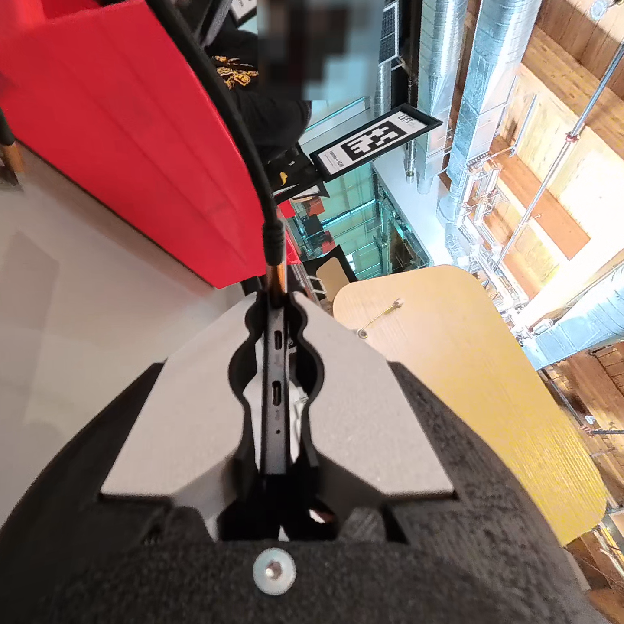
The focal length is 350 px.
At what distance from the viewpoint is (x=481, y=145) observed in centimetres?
420.9

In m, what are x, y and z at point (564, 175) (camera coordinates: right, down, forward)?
(2.566, -1.380, 3.977)

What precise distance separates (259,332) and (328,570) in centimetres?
8.4

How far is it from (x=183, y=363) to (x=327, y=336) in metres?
0.042

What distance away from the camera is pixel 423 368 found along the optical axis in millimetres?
424

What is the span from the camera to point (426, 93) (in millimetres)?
4364

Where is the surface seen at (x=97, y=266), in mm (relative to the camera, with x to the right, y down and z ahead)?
(-132, -27, 203)

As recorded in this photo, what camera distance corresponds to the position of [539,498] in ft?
1.270

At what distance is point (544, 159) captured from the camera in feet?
13.548

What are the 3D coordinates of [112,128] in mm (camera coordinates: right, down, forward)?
(-114, -102, 193)

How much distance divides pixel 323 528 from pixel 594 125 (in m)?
4.004

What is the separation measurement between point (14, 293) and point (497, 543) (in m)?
0.181

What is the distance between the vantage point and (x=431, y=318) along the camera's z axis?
1.520ft

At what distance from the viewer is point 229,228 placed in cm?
30.9

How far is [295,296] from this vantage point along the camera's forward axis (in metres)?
0.126

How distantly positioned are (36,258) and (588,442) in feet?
20.475

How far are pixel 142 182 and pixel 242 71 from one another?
1.048 m

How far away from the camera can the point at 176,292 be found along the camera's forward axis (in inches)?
11.71
